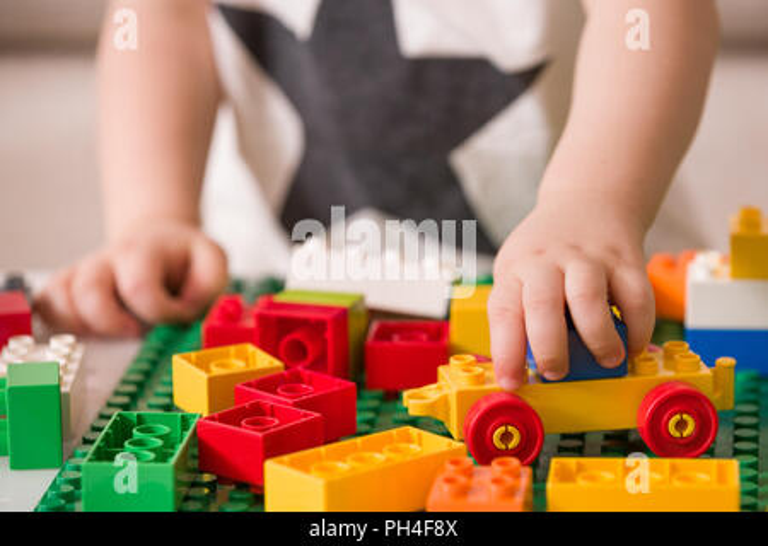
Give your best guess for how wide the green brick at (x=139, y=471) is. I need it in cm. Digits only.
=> 3.4
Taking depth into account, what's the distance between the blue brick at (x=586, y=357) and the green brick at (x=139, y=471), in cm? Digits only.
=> 15.6
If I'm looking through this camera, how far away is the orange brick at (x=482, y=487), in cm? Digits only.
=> 50.6
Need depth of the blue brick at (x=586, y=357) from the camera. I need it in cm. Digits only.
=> 56.7
